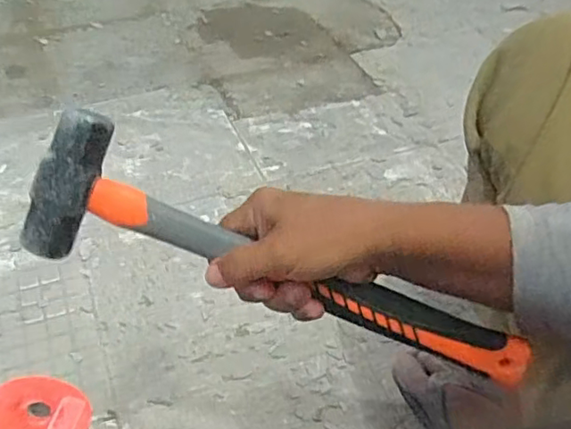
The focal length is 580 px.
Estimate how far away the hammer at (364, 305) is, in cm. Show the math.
Edge pixels: (29, 205), (529, 344)
True span across the view ≈ 36.9 cm
Span in the image = sqrt((529 - 29)^2 + (344 - 205)^2) = 519 px
Distance from the camera = focal length * true span / span in the image = 580 * 36.9 / 519 = 41.2 cm
